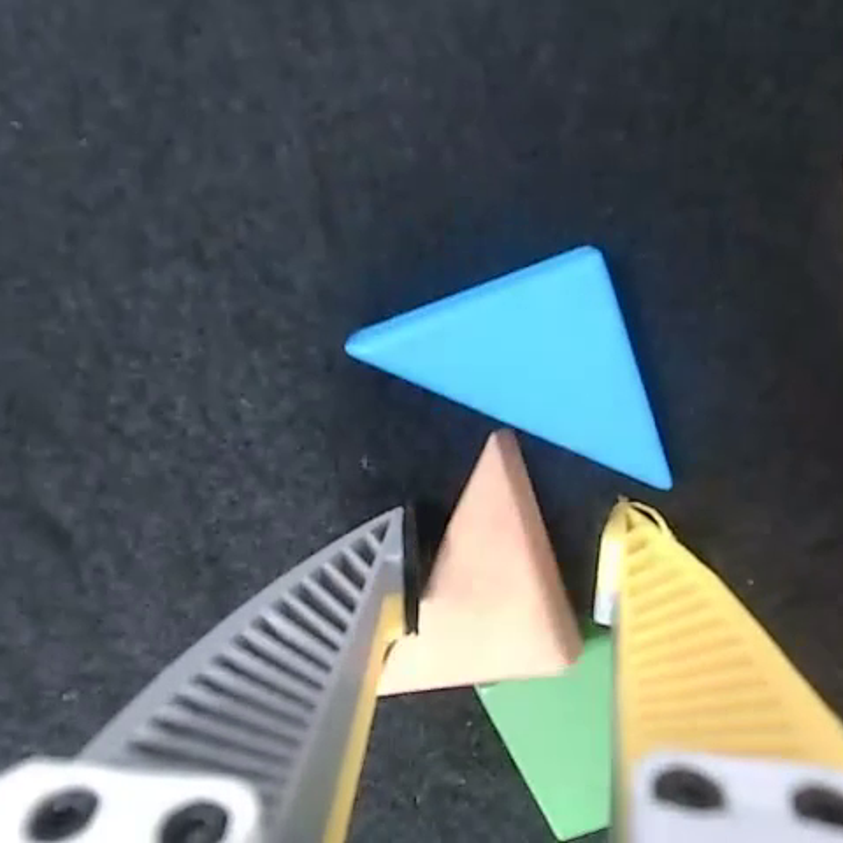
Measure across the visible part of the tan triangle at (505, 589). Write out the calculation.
Physical span ≈ 2.2 cm
Edge pixels: (438, 559), (574, 620)
Span in the image = √((574 − 438)² + (620 − 559)²) = 149 px
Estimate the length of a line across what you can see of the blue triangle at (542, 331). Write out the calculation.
Physical span ≈ 2.2 cm
Edge pixels: (505, 422), (578, 248)
Span in the image = √((578 − 505)² + (422 − 248)²) = 189 px
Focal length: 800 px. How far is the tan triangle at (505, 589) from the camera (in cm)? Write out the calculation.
Distance = focal length × physical span ÷ span in the image = 800 × 2.2 ÷ 149 = 11.8 cm
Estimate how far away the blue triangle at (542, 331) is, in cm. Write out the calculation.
Distance = focal length × physical span ÷ span in the image = 800 × 2.2 ÷ 189 = 9.3 cm
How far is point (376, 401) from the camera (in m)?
0.10
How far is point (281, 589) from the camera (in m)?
0.10
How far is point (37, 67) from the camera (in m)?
0.09
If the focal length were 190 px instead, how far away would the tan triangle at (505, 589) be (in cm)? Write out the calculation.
Distance = focal length × physical span ÷ span in the image = 190 × 2.2 ÷ 149 = 2.8 cm
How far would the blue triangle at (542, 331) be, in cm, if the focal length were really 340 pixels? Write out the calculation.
Distance = focal length × physical span ÷ span in the image = 340 × 2.2 ÷ 189 = 4.0 cm
